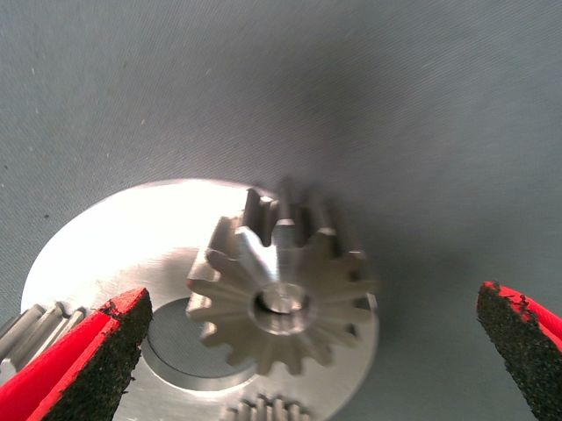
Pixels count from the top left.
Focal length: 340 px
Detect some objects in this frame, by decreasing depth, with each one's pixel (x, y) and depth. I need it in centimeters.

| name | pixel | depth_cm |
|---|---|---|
| round metal plate | [150, 236] | 11.4 |
| metal gear | [25, 337] | 10.9 |
| metal gear | [285, 288] | 8.9 |

